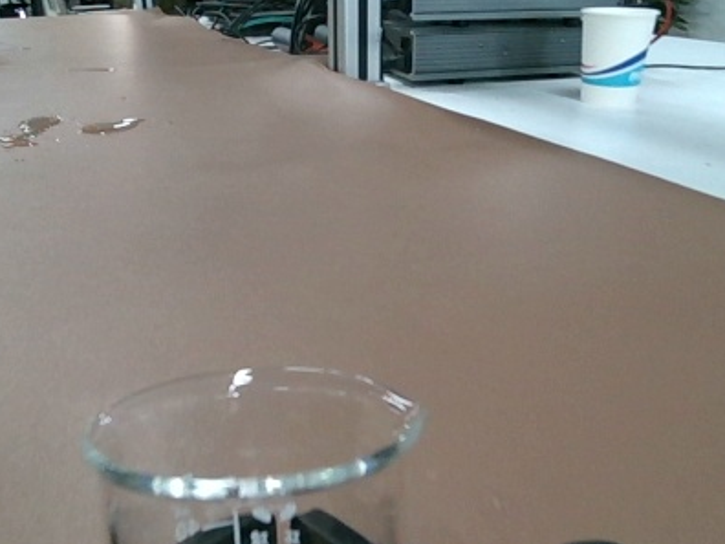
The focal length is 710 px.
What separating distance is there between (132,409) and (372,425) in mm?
46

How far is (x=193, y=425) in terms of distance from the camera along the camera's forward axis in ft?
0.446

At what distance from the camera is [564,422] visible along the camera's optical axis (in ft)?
0.686

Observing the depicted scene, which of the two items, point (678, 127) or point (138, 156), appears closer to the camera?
point (138, 156)

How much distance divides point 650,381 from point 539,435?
0.049m

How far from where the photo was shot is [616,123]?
1.993 feet

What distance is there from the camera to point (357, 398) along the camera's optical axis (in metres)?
0.144

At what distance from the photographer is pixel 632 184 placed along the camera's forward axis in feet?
1.363

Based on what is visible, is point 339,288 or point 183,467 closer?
point 183,467

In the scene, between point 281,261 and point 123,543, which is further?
point 281,261

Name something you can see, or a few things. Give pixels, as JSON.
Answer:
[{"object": "small clear glass measuring beaker", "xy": [253, 488]}]

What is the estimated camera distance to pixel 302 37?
0.968 meters

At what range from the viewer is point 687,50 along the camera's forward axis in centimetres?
103.5

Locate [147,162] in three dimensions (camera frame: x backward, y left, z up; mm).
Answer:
(-465, 143, 73)

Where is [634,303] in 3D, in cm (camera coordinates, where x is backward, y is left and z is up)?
(-27.7, -10.5, -1.2)

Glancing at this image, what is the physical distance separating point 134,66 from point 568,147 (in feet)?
1.854

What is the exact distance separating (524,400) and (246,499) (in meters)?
0.139

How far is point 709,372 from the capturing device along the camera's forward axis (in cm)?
23.3
